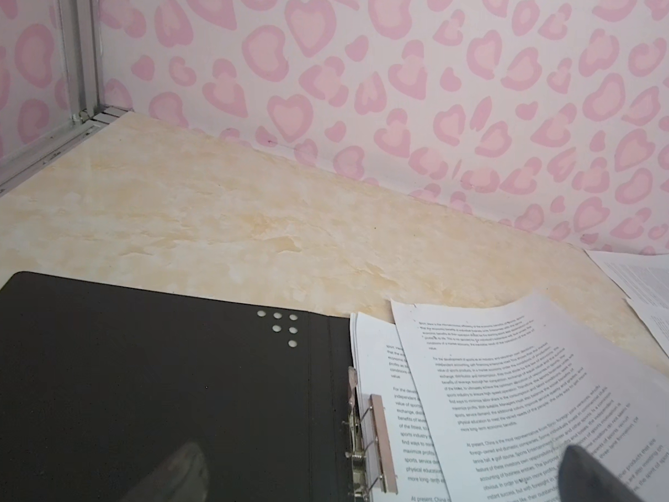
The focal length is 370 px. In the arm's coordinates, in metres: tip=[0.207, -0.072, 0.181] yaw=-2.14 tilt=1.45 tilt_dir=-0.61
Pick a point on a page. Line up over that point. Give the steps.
Page: at (525, 386)
Going straight down, the gripper lands: below the image
Offset right in the image ≈ 0.224 m
Offset up in the image ≈ 0.197 m
Image right, in the arm's axes = (cos(yaw), sin(yaw)) = (cos(-2.14), sin(-2.14)) = (-0.539, -0.842)
Image up, in the arm's axes = (-sin(yaw), cos(yaw)) = (0.842, -0.539)
Move = offset right × image right + offset up × image up = 0.224 × (-0.539, -0.842) + 0.197 × (0.842, -0.539) = (0.045, -0.295) m
Goal = tip + move = (0.207, -0.072) + (0.045, -0.295) = (0.252, -0.367) m
Length of the move = √(0.045² + (-0.295)²) = 0.298 m
Lined up before the move (within 0.02 m)? 0.298 ≥ 0.02, so no
